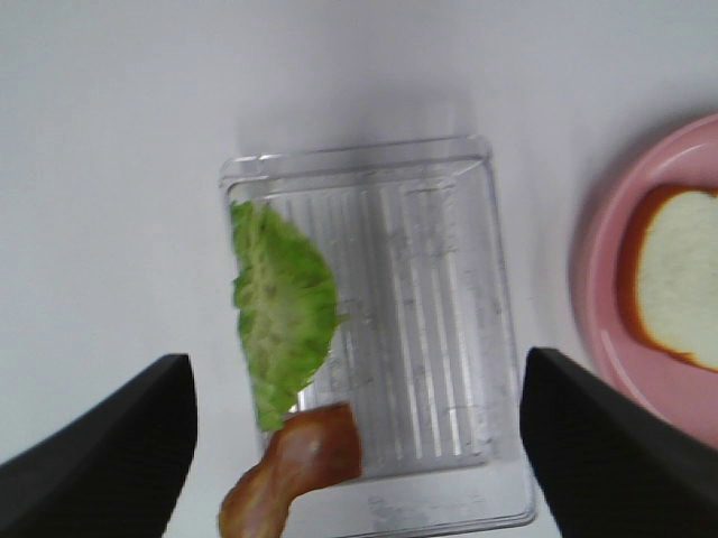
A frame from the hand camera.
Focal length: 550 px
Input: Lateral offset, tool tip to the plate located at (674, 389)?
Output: The sideways correction needed to align the end effector with the plate located at (674, 389) is 188 millimeters right.
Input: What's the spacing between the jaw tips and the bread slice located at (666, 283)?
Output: The Euclidean distance from the gripper fingertips to the bread slice located at (666, 283) is 246 millimeters.
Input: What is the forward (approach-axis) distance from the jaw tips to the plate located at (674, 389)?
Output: The axial distance from the jaws to the plate located at (674, 389) is 170 millimeters.
